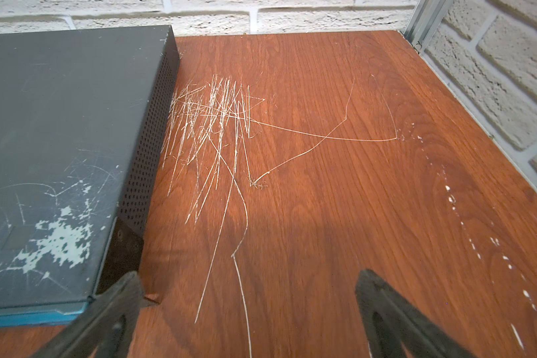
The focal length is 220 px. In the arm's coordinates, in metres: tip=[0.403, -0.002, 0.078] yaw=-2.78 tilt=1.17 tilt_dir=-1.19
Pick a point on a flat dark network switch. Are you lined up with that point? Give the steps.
Flat dark network switch: at (30, 135)
Going straight down, the gripper lands at: (262, 314)
Gap right in the picture ≈ -0.191 m
Gap up in the picture ≈ 0.111 m
Picture right, in the arm's axes = (cos(yaw), sin(yaw)) = (cos(-2.78), sin(-2.78)) = (-0.935, -0.354)
Picture up, in the arm's axes = (-sin(yaw), cos(yaw)) = (0.354, -0.935)
Move = gap right × picture right + gap up × picture up = -0.191 × (-0.935, -0.354) + 0.111 × (0.354, -0.935) = (0.218, -0.036) m
New position = tip + move = (0.403, -0.002) + (0.218, -0.036) = (0.621, -0.038) m
Length of the move = √(0.218² + (-0.036)²) = 0.221 m
Lined up (within 0.02 m)? 0.221 ≥ 0.02, so no
